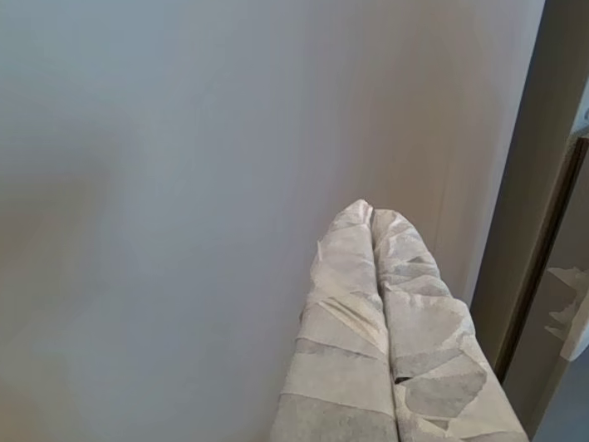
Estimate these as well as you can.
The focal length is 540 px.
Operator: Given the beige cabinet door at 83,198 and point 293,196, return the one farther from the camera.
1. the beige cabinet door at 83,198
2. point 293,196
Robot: 2
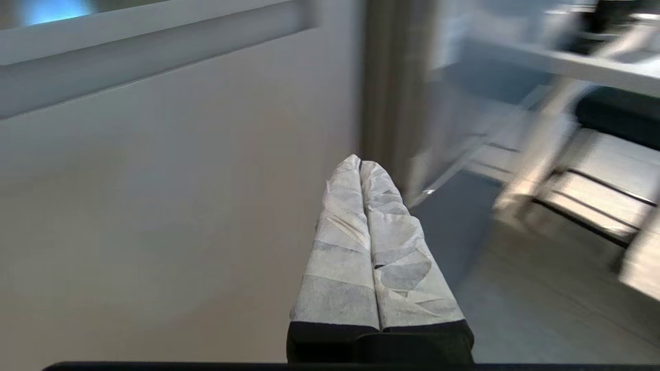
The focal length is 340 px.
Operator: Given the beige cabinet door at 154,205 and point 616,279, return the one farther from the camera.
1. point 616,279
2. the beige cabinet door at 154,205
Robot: 1
